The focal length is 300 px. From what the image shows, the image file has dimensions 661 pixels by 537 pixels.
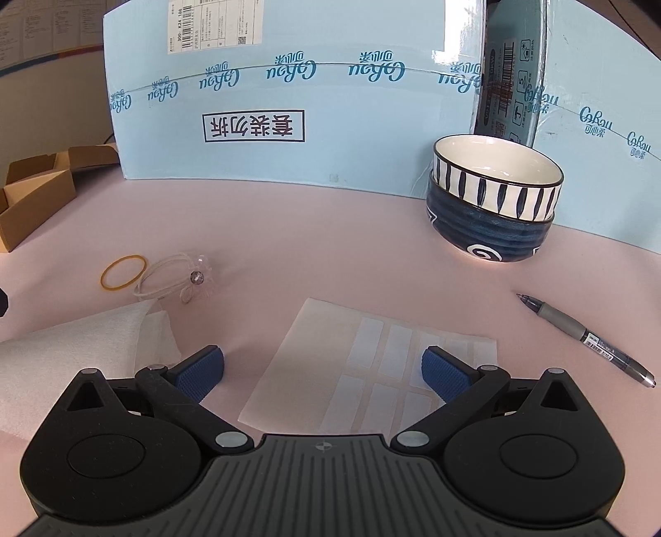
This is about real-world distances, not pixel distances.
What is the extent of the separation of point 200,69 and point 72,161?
28.2 centimetres

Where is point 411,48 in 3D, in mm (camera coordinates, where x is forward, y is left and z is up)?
(225, -87, 216)

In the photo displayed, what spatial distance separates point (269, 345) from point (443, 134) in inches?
10.20

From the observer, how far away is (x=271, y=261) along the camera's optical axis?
22.6 centimetres

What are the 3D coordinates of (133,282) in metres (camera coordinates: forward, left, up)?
(0.205, 0.143, -0.004)

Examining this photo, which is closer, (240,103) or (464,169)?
(464,169)

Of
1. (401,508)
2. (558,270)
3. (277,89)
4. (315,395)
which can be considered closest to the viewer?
(401,508)

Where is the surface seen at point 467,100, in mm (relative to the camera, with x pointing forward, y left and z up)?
(241, -144, 172)

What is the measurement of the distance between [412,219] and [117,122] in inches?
16.89

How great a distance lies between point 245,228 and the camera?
266 millimetres

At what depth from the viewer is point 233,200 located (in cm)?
31.6

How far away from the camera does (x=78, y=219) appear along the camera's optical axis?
0.304 meters

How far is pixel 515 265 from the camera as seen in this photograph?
8.83 inches

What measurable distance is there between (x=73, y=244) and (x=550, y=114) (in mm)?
525

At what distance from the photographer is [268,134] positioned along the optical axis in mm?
319

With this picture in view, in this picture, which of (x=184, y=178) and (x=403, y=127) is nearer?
(x=403, y=127)

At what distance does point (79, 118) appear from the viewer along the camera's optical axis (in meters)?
1.304

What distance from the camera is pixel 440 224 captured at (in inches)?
8.99

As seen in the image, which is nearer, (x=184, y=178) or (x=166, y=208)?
(x=166, y=208)

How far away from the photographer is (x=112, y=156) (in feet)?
1.524

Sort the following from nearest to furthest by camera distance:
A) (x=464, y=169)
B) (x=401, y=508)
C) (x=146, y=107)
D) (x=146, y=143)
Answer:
1. (x=401, y=508)
2. (x=464, y=169)
3. (x=146, y=107)
4. (x=146, y=143)

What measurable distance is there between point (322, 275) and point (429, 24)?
0.257m

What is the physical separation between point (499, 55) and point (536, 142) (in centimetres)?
15.3
